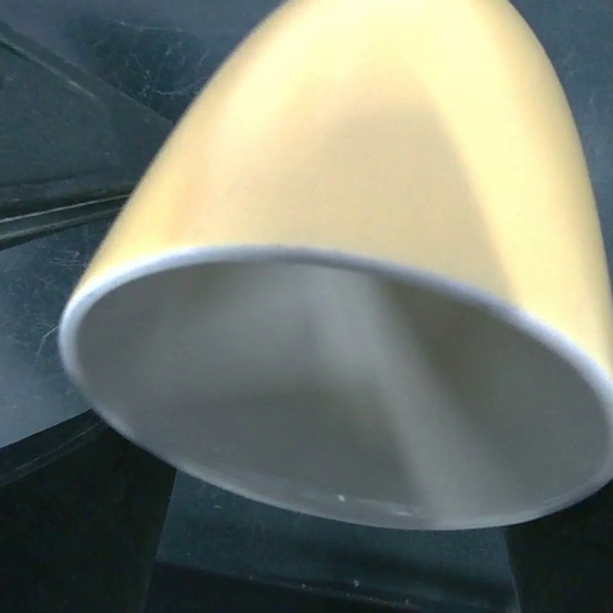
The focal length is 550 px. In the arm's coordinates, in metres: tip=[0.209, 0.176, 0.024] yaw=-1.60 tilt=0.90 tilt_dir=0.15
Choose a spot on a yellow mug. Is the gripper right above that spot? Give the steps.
Yellow mug: at (340, 337)
Spot straight below the gripper: (329, 380)
Gap right in the image ≈ 0.012 m
Gap up in the image ≈ 0.013 m
Image right, in the arm's axes = (cos(yaw), sin(yaw)) = (cos(-1.60), sin(-1.60)) = (-0.029, -1.000)
Image up, in the arm's axes = (-sin(yaw), cos(yaw)) = (1.000, -0.029)
Move = gap right * image right + gap up * image up = 0.012 * (-0.029, -1.000) + 0.013 * (1.000, -0.029) = (0.013, -0.012) m
Target = tip + move = (0.209, 0.176) + (0.013, -0.012) = (0.222, 0.164) m
Length of the move = sqrt(0.013^2 + (-0.012)^2) = 0.018 m
Lined up (within 0.02 m)? 0.018 < 0.02, so yes
